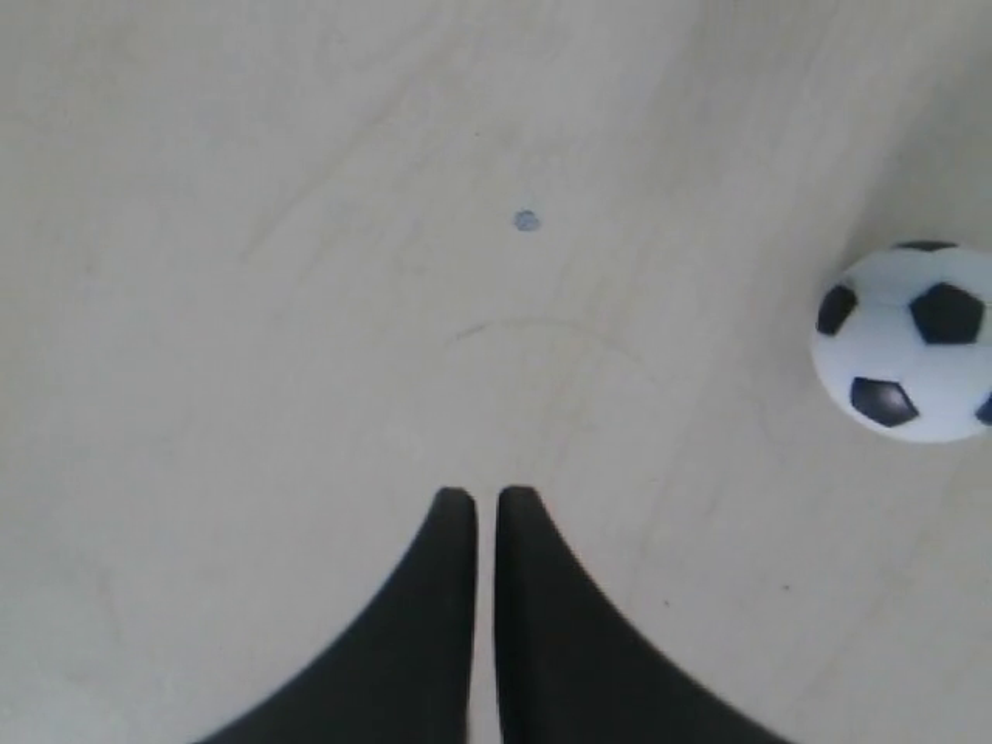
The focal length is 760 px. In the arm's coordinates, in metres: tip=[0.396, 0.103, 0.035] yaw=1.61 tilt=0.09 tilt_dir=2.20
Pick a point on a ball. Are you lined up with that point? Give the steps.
Ball: pixel (904, 324)
Where the gripper would land: (473, 435)
Error right in the image ≈ 0.067 m
Error up in the image ≈ 0.033 m
Image right, in the arm's axes = (cos(yaw), sin(yaw)) = (cos(1.61), sin(1.61)) = (-0.039, 0.999)
Image up, in the arm's axes = (-sin(yaw), cos(yaw)) = (-0.999, -0.039)
Move = error right × image right + error up × image up = 0.067 × (-0.039, 0.999) + 0.033 × (-0.999, -0.039) = (-0.036, 0.066) m
Target = tip + move = (0.396, 0.103) + (-0.036, 0.066) = (0.360, 0.169) m
Distance to move = √((-0.036)² + 0.066²) = 0.075 m
Lined up (within 0.02 m)? 0.075 ≥ 0.02, so no
